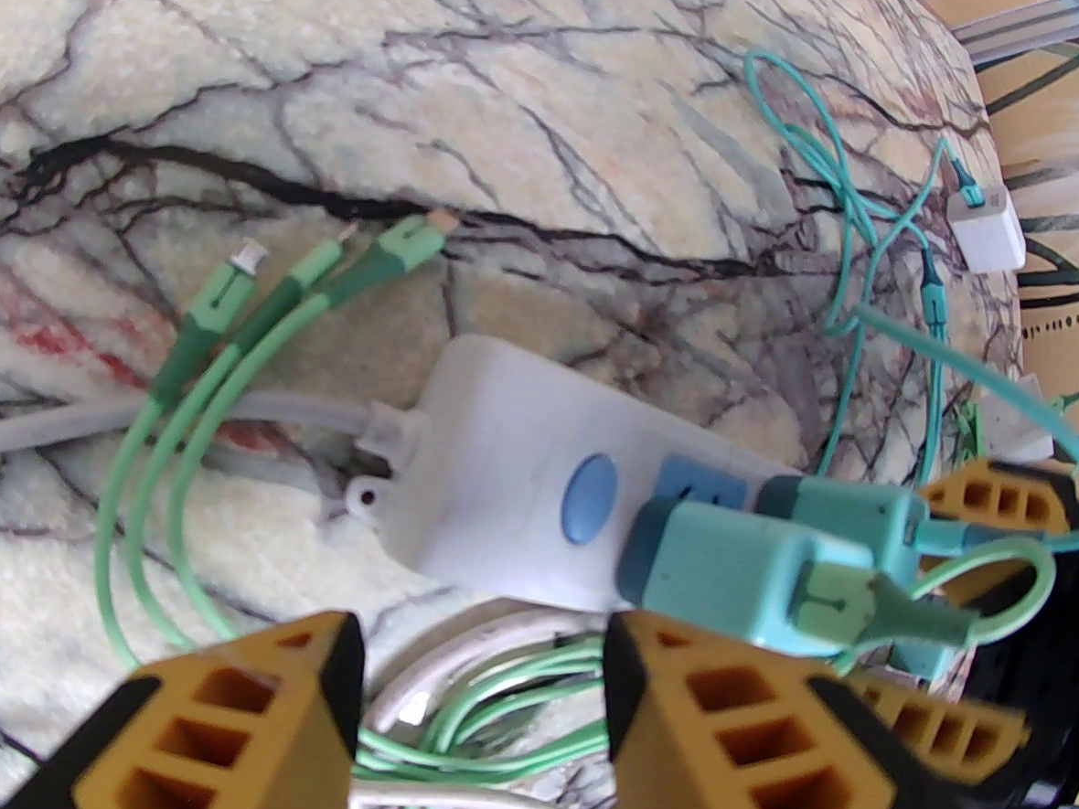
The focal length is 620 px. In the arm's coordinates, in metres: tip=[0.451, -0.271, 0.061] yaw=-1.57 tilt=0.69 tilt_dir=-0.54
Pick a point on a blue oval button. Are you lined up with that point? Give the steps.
Blue oval button: at (590, 498)
Where the gripper would land, going straight down: (372, 549)
Offset right in the image ≈ 0.036 m
Offset up in the image ≈ 0.016 m
Image right, in the arm's axes = (cos(yaw), sin(yaw)) = (cos(-1.57), sin(-1.57)) = (0.001, -1.000)
Image up, in the arm's axes = (-sin(yaw), cos(yaw)) = (1.000, 0.001)
Move = offset right × image right + offset up × image up = 0.036 × (0.001, -1.000) + 0.016 × (1.000, 0.001) = (0.016, -0.036) m
Goal = tip + move = (0.451, -0.271) + (0.016, -0.036) = (0.467, -0.307) m
Distance to move = √(0.016² + (-0.036)²) = 0.039 m
Lined up (within 0.02 m)? 0.039 ≥ 0.02, so no
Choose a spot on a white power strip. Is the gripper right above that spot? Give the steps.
White power strip: at (503, 452)
Where the gripper would land, going straight down: (372, 549)
Offset right in the image ≈ 0.016 m
Offset up in the image ≈ 0.026 m
Image right, in the arm's axes = (cos(yaw), sin(yaw)) = (cos(-1.57), sin(-1.57)) = (0.001, -1.000)
Image up, in the arm's axes = (-sin(yaw), cos(yaw)) = (1.000, 0.001)
Move = offset right × image right + offset up × image up = 0.016 × (0.001, -1.000) + 0.026 × (1.000, 0.001) = (0.026, -0.016) m
Goal = tip + move = (0.451, -0.271) + (0.026, -0.016) = (0.477, -0.287) m
Distance to move = √(0.026² + (-0.016)²) = 0.031 m
Lined up (within 0.02 m)? 0.031 ≥ 0.02, so no
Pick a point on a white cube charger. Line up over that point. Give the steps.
White cube charger: at (986, 228)
Where the gripper would land, going straight down: (372, 549)
Offset right in the image ≈ 0.371 m
Offset up in the image ≈ 0.134 m
Image right, in the arm's axes = (cos(yaw), sin(yaw)) = (cos(-1.57), sin(-1.57)) = (0.001, -1.000)
Image up, in the arm's axes = (-sin(yaw), cos(yaw)) = (1.000, 0.001)
Move = offset right × image right + offset up × image up = 0.371 × (0.001, -1.000) + 0.134 × (1.000, 0.001) = (0.134, -0.371) m
Goal = tip + move = (0.451, -0.271) + (0.134, -0.371) = (0.585, -0.642) m
Distance to move = √(0.134² + (-0.371)²) = 0.394 m
Lined up before the move (within 0.02 m)? 0.394 ≥ 0.02, so no
